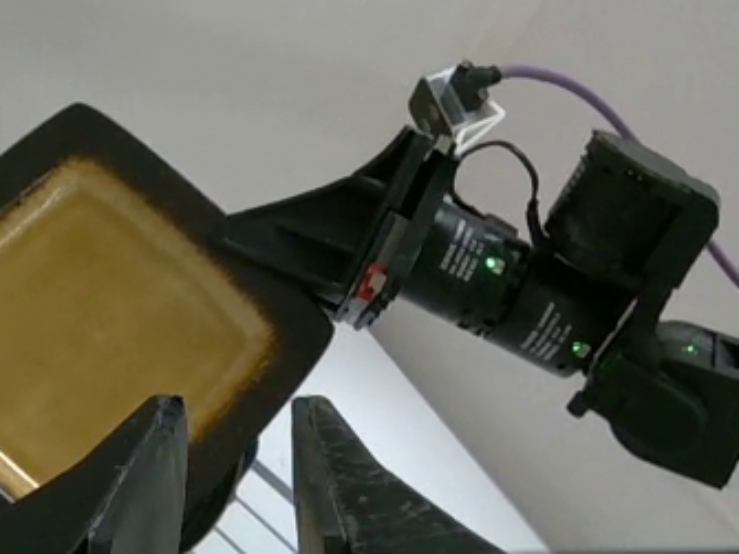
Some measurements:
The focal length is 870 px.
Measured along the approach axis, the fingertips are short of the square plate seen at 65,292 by 20.1 cm.
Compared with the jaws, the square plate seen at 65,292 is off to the left.
